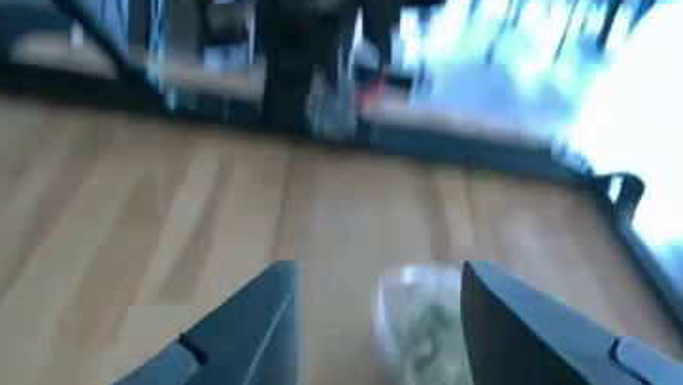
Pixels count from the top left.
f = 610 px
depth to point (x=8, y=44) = 72 cm.
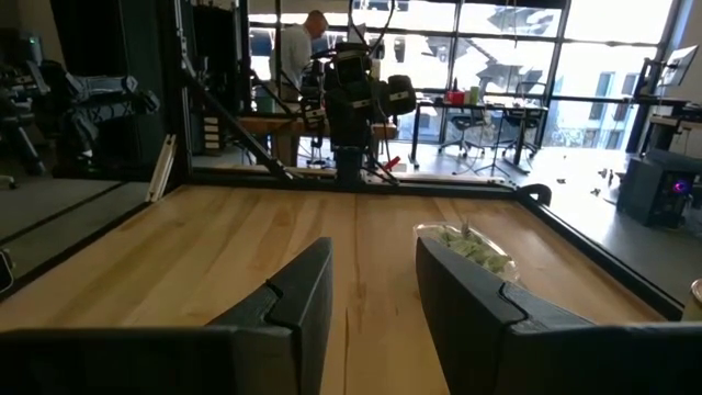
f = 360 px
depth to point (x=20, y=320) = 34 cm.
